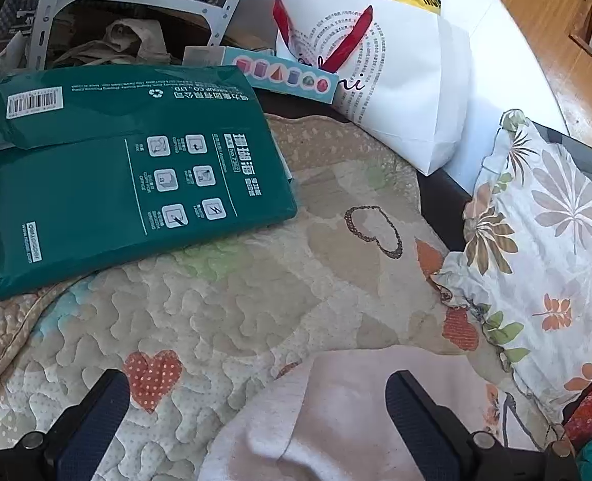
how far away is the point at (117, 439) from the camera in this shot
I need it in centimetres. 14.6 centimetres
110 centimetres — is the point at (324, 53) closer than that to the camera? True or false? true
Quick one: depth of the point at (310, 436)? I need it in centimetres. 19.8 centimetres
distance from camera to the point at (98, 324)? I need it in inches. 7.4 inches
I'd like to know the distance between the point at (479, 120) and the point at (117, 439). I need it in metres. 0.824 metres
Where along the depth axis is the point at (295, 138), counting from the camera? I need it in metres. 0.448 metres
